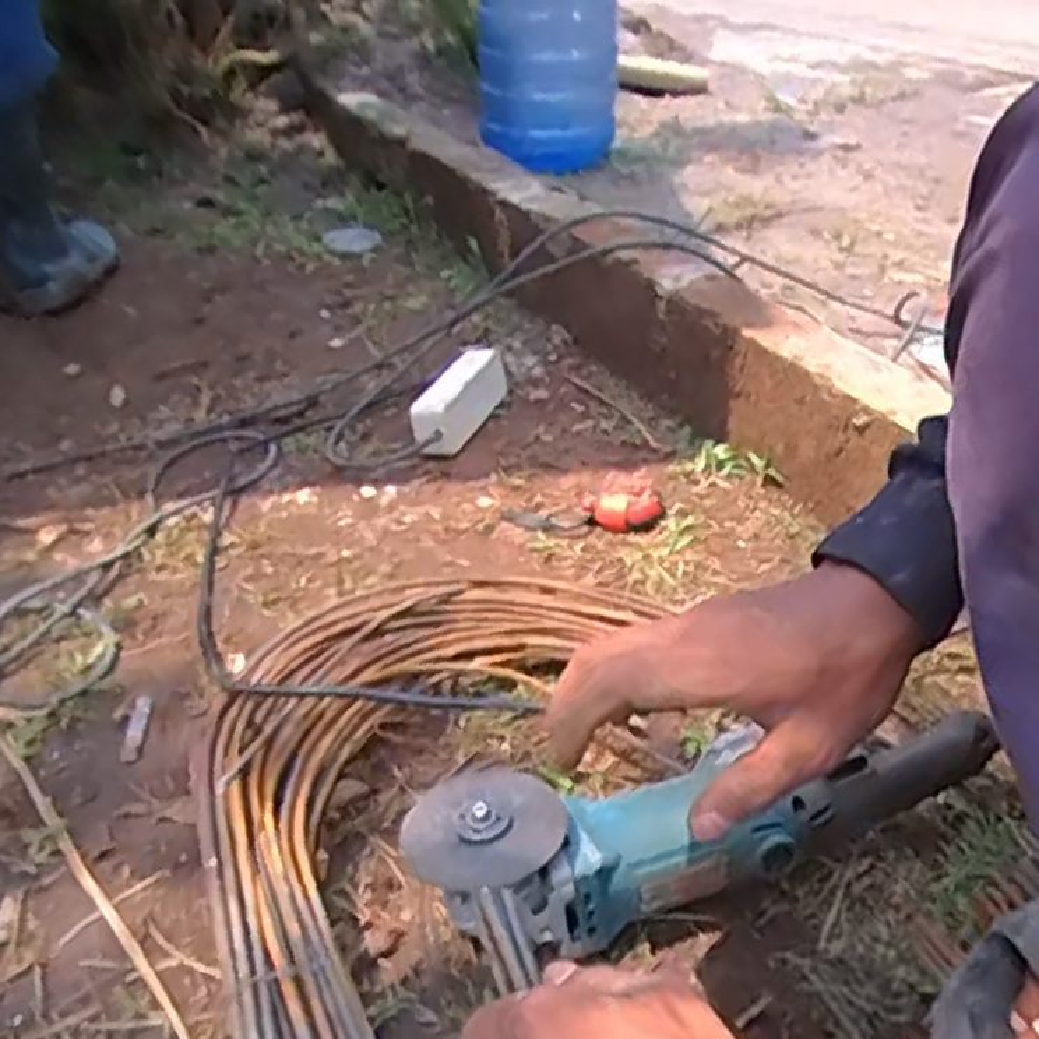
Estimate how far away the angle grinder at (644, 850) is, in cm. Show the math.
Edges: (482, 949), (989, 718)
True span ≈ 30.7 cm
Span in the image = √((989 − 482)² + (949 − 718)²) = 557 px
Focal length ≈ 990 px
Distance = focal length × true span ÷ span in the image = 990 × 30.7 ÷ 557 = 54.6 cm
